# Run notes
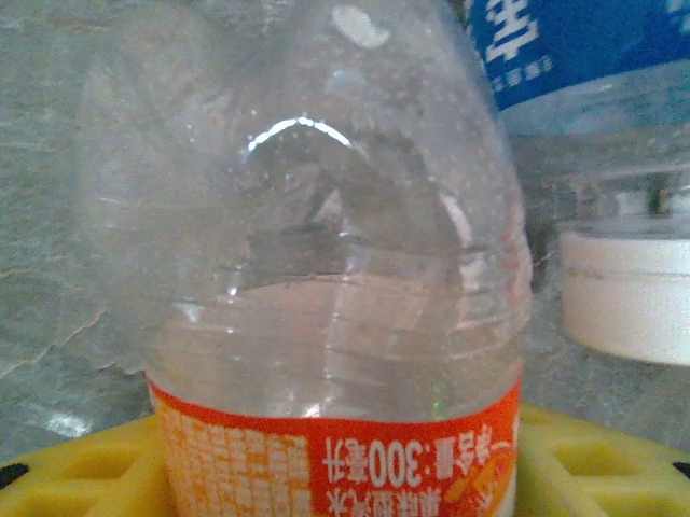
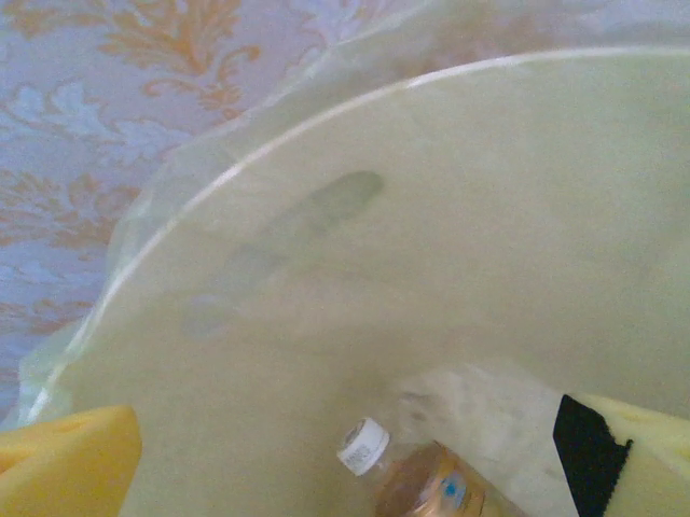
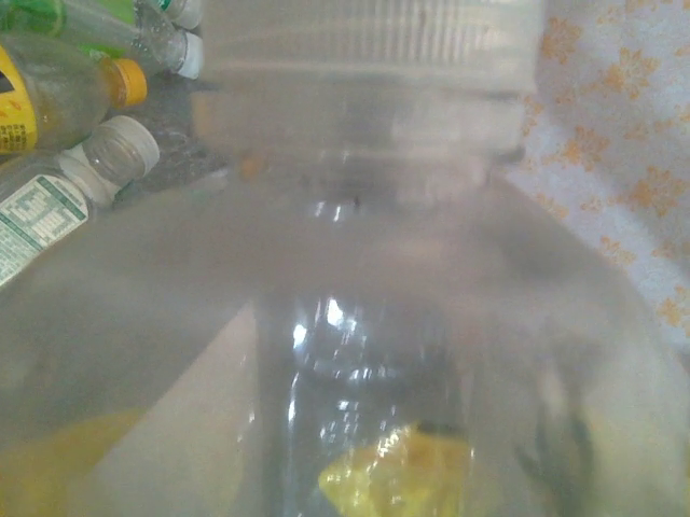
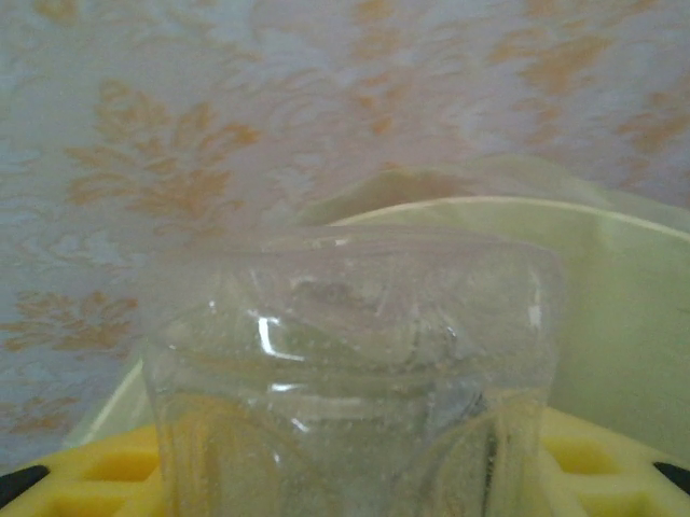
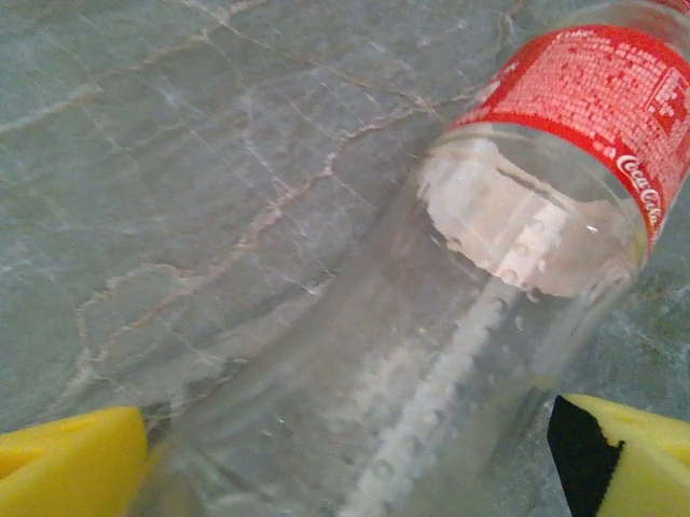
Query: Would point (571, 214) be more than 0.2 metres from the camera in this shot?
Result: no
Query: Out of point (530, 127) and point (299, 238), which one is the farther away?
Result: Point (299, 238) is further away.
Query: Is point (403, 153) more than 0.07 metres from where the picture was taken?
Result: yes
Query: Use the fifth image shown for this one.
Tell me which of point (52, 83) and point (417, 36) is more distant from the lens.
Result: Point (417, 36) is further.
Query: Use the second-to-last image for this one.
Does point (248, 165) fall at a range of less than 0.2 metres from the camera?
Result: yes
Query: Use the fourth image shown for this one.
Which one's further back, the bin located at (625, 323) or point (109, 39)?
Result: The bin located at (625, 323) is the farther one.
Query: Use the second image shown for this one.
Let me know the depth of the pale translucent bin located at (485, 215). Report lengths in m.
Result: Around 0.168 metres.
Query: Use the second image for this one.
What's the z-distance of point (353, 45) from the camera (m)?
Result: Estimated at 0.114 metres.
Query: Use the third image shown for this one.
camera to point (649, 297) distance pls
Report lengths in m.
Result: That's 0.498 metres.
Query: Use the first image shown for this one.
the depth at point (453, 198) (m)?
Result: Around 0.094 metres.
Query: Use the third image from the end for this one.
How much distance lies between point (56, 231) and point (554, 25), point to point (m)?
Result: Looks like 0.592 metres.
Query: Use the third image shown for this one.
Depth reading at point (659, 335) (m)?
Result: Approximately 0.495 metres.
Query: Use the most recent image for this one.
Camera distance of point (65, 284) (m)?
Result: Point (65, 284) sits about 0.117 metres away.
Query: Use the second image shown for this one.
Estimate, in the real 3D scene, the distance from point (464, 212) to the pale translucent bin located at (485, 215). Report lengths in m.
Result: Around 0.010 metres, point to point.
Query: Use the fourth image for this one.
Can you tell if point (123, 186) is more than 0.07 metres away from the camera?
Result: yes
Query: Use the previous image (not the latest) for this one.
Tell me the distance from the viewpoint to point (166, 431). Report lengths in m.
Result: Looks like 0.076 metres.
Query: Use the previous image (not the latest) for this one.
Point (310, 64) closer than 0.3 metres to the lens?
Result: yes
